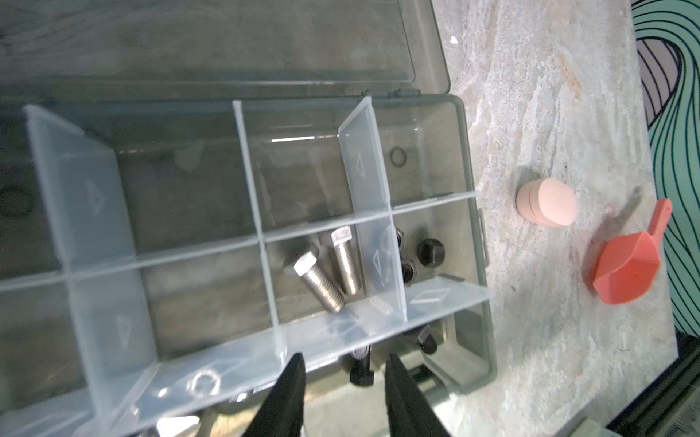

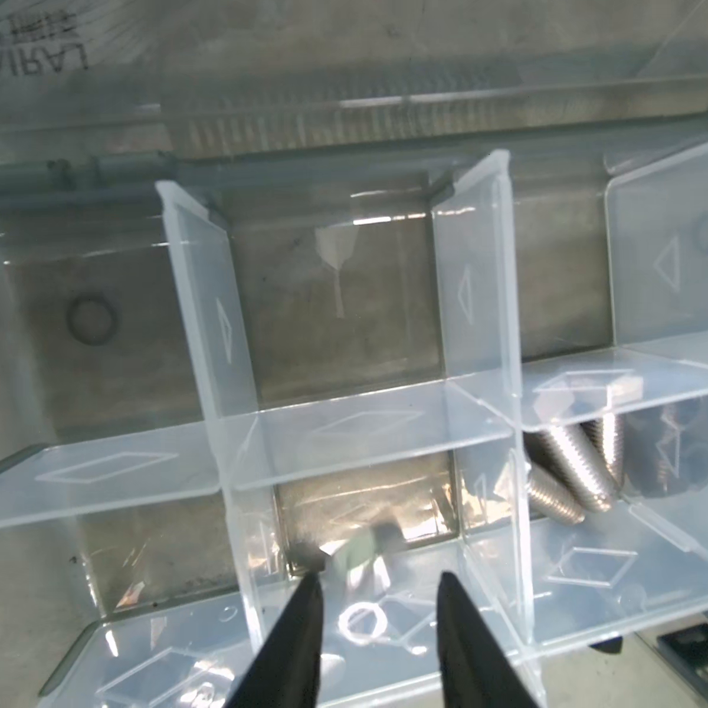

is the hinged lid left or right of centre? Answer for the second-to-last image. left
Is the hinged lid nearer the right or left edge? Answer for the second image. right
